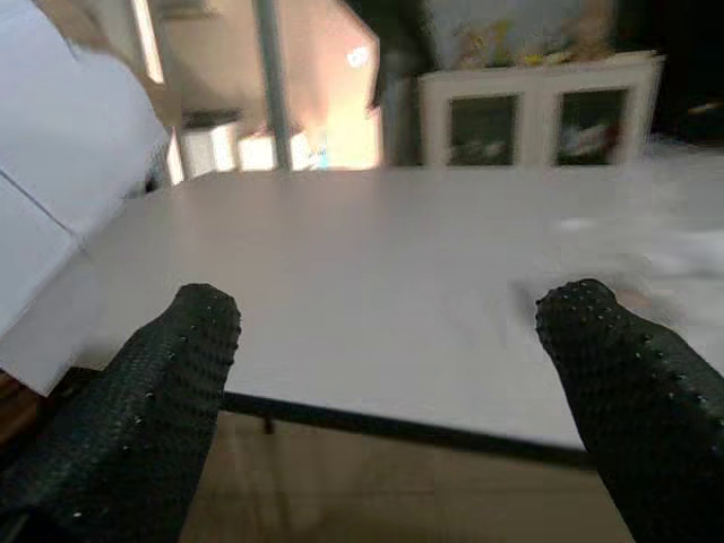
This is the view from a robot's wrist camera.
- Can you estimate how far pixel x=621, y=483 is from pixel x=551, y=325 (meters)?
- 0.033 meters
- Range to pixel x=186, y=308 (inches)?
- 3.3 inches
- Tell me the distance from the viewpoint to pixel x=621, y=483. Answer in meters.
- 0.076 meters
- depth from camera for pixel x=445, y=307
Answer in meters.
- 0.363 meters
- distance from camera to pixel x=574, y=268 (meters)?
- 0.397 meters
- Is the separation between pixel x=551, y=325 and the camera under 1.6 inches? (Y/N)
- N
